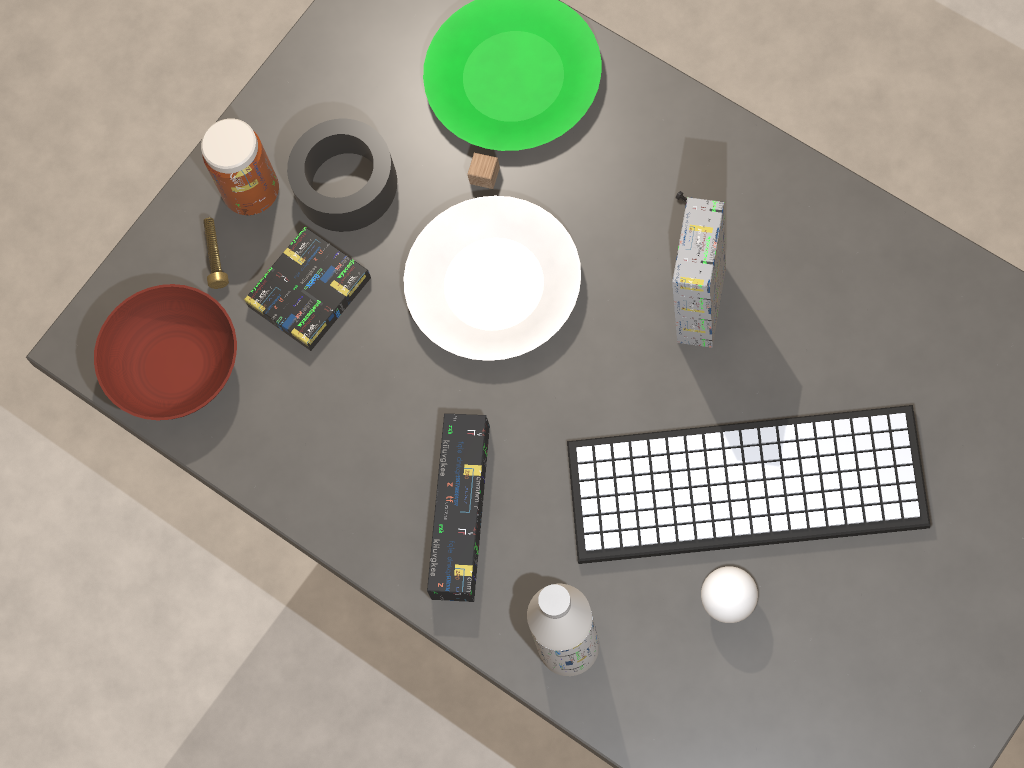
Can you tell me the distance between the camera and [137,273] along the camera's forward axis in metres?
2.503

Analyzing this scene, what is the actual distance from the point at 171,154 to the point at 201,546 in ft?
2.067

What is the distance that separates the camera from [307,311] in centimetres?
244.2

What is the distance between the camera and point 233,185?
2.435 m

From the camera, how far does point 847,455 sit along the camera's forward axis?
2335 mm

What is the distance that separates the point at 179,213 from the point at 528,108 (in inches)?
15.82

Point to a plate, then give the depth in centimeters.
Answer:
(492,278), 245.5 centimeters

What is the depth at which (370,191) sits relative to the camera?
2456 millimetres

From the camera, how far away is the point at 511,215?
2466mm

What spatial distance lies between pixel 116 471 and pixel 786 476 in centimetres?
131.6

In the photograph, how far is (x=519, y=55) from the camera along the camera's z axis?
2544mm

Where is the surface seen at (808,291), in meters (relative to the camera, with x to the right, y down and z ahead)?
(0.314, -0.098, 2.419)

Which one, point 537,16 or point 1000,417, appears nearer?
point 1000,417

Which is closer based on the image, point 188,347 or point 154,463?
point 188,347

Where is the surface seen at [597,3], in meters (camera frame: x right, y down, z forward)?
(0.132, -0.586, 3.522)

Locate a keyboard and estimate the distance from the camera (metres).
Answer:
[747, 484], 2.338 metres

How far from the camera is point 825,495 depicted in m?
2.323

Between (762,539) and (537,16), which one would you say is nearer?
(762,539)

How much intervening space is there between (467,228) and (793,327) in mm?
367
